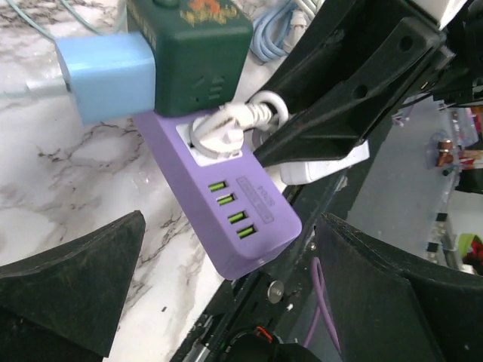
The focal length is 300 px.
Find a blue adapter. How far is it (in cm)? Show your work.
Position in the image: (106, 75)
Endpoints: (101, 36), (119, 117)
Apparent size = sqrt((119 - 101)^2 + (117 - 36)^2) = 83 px
Physical size ≈ 4.0 cm
Depth = focal length * physical size / apparent size = 300 * 4.0 / 83 = 14.5 cm
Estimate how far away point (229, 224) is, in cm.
15.5
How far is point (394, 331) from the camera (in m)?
0.075
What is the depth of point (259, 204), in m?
0.168
